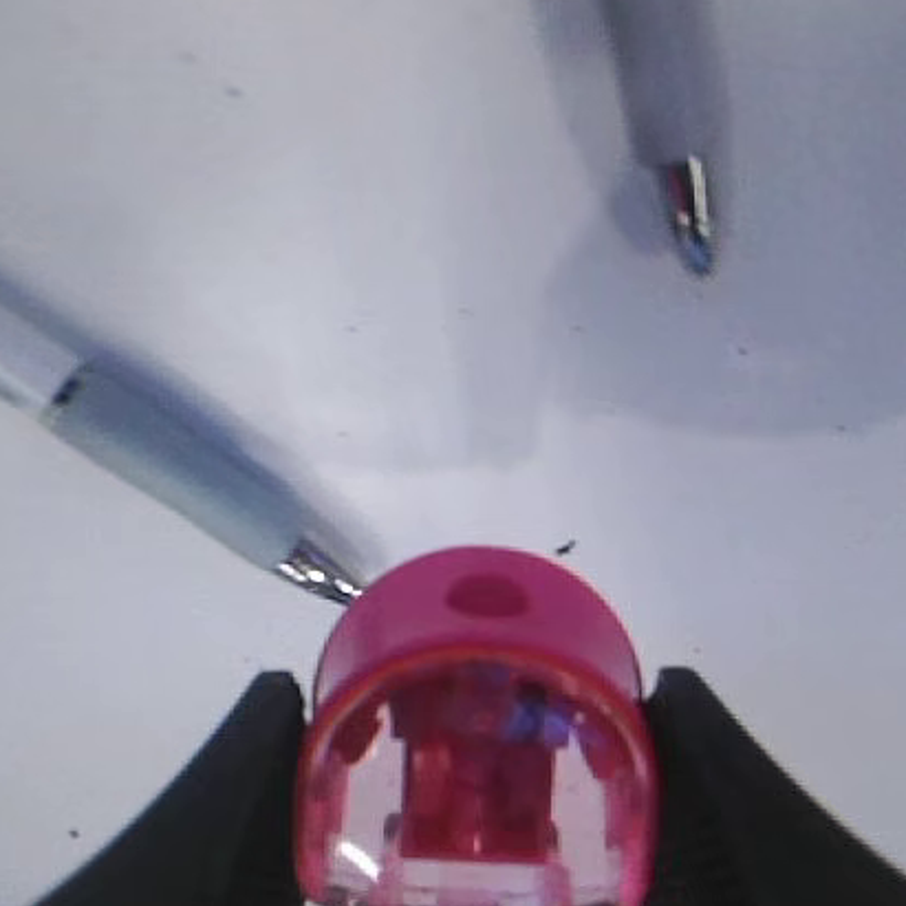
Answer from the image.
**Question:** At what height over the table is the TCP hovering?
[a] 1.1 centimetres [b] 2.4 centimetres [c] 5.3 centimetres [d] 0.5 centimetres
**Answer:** c

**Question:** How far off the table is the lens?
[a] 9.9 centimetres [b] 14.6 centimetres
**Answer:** b

